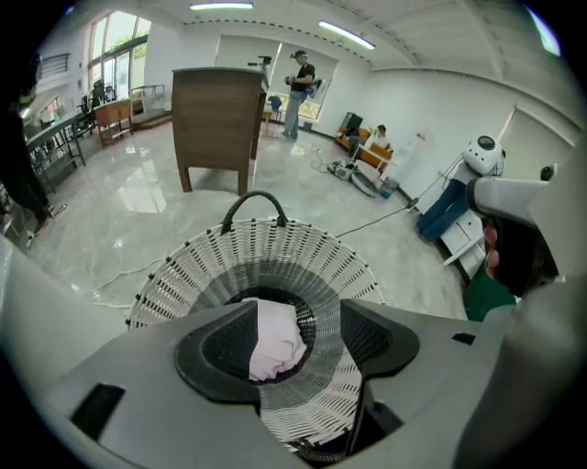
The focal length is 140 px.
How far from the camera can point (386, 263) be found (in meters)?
0.931

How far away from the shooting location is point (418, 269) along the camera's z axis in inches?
39.42

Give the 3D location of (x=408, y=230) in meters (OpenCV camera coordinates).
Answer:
(1.298, -0.042, 1.417)

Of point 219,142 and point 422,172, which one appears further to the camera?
point 422,172

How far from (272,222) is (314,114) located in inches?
205.53

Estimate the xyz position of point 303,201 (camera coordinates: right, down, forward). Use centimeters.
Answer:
(2.8, -26.0, 111.1)

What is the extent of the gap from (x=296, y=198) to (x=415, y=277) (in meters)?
1.197

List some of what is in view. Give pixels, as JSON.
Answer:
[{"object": "pink cloth", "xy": [272, 341]}]

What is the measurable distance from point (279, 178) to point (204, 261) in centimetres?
118.2

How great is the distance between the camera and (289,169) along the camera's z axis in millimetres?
1454

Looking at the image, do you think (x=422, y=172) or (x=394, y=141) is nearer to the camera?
(x=422, y=172)

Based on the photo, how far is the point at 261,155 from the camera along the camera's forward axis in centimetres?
154.7

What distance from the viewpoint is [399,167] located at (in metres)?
2.094

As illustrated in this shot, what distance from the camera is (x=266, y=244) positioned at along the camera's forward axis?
12.96 inches

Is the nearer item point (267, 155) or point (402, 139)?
point (267, 155)

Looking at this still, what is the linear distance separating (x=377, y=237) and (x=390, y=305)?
587 millimetres

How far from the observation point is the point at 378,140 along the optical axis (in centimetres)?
247.7

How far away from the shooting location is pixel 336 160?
231.5cm
